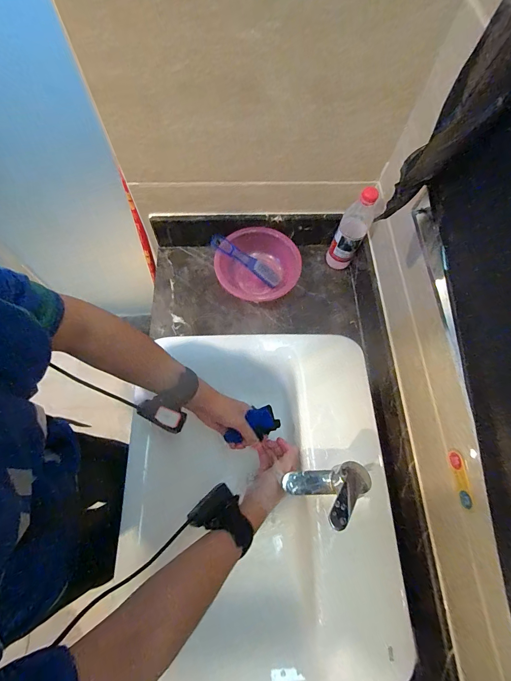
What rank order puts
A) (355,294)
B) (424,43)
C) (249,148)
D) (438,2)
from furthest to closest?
1. (355,294)
2. (249,148)
3. (424,43)
4. (438,2)

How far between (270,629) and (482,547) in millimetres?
348

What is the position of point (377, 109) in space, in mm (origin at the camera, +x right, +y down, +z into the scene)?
(211, -398, 550)

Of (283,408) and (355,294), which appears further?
(355,294)

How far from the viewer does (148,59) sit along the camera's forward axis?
0.473 metres

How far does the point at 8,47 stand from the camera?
0.534 metres

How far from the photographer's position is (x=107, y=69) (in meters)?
0.485

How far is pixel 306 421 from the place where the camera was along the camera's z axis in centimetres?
58.1

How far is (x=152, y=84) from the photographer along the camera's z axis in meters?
0.505

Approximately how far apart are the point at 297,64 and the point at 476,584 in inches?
32.61

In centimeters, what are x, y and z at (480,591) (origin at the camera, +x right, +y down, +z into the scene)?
(33.0, 36.7, 47.5)

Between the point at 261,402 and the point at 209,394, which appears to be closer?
the point at 209,394

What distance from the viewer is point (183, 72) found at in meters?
0.493

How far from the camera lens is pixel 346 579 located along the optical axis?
1.728 ft

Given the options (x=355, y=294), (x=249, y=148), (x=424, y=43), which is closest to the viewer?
(x=424, y=43)

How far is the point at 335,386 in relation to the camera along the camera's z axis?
0.595m

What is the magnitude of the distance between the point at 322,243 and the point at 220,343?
0.404 metres

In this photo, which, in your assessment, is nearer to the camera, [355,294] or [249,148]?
[249,148]

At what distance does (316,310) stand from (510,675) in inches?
25.59

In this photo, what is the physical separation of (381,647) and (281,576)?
6.54 inches

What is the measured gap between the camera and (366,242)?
724 millimetres

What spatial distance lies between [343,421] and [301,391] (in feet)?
0.297

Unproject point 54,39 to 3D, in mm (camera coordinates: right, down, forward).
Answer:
(-342, -514, 536)
